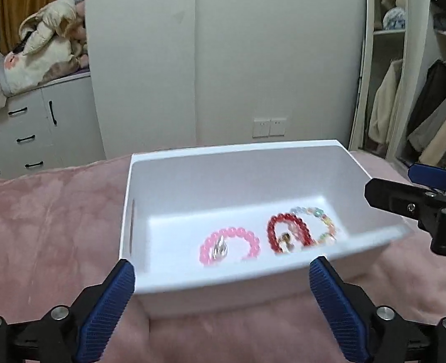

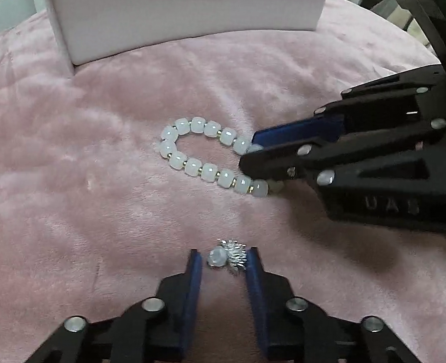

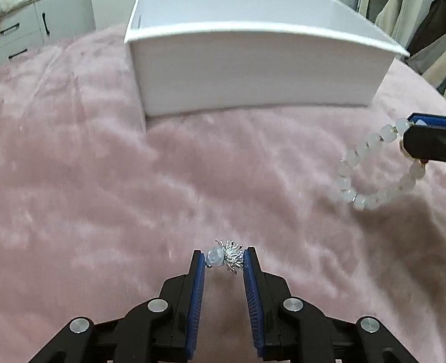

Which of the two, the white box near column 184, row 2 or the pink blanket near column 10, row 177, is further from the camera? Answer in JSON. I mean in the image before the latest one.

{"result": "white box"}

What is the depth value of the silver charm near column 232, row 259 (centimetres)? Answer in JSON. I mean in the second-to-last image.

{"result_cm": 11.3}

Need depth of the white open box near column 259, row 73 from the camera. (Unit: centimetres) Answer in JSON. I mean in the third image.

{"result_cm": 22.3}

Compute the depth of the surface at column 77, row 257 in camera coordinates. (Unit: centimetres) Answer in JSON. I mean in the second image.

{"result_cm": 10.8}

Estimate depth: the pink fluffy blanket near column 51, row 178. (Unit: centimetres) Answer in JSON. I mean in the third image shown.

{"result_cm": 19.3}

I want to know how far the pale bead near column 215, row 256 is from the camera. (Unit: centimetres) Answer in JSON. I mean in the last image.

{"result_cm": 11.6}

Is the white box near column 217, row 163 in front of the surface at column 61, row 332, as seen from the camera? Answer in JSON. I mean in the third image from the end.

{"result": false}

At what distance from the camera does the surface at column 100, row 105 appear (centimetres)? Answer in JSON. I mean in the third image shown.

{"result_cm": 24.8}

